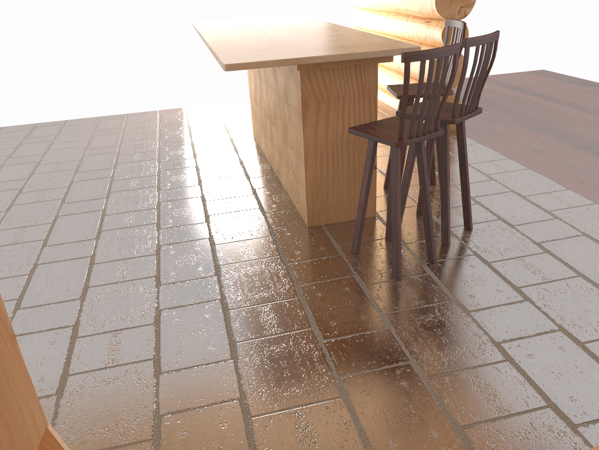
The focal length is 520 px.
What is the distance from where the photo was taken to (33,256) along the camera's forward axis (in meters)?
3.64

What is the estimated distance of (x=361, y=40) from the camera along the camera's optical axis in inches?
138

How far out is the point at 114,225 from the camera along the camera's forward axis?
4.03m

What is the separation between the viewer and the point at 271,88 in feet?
14.5

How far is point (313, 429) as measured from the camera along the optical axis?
2.15 m

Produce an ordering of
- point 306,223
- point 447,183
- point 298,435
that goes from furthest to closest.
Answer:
1. point 306,223
2. point 447,183
3. point 298,435

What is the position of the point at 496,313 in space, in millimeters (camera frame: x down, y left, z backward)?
(473, -1060, -2786)

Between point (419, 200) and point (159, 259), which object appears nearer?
point (159, 259)

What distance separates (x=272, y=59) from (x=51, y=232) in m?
2.27

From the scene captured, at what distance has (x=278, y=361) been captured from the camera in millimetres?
2529

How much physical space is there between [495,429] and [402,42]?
2.34 metres

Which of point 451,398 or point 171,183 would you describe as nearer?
point 451,398

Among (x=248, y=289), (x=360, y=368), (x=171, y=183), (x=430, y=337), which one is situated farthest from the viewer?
(x=171, y=183)

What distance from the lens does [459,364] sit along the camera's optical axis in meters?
2.45

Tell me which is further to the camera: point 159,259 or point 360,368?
point 159,259

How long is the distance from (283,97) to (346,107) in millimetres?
652

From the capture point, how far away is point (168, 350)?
2654 mm

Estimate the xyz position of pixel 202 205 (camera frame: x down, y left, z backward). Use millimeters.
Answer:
(-157, 801, -4294)

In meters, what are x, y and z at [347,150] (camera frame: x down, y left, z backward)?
(-0.53, -0.34, -3.66)

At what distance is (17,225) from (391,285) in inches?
119

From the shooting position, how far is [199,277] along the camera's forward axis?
3.28 m

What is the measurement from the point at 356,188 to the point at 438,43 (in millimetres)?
2536

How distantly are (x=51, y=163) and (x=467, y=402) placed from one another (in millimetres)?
4931
